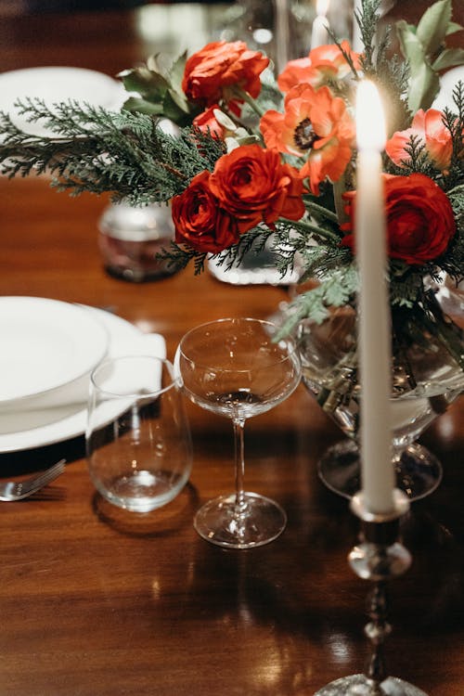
From where the picture was taken, the glass tumbler in background at pixel x=137, y=432 is about 1191 millimetres away.
In camera coordinates, the red rose at pixel x=411, y=218 has a depth of 1000 millimetres.
Of the coupe glass stem at pixel x=239, y=466 and the white taper candle at pixel x=374, y=307, the lower depth value goes to the white taper candle.
Taking depth into account, the red rose at pixel x=411, y=218 and the glass tumbler in background at pixel x=137, y=432 are 324 millimetres apart.
The camera's distance to the drinking glass at pixel x=238, y=396 comes out to 1106 millimetres.
The camera depth at the spot at x=261, y=483 is 1201 millimetres.
The camera is separated from the spot at x=19, y=144 by 1126 millimetres.
The z-distance from the camera to the spot at x=126, y=528 is 1150 millimetres.
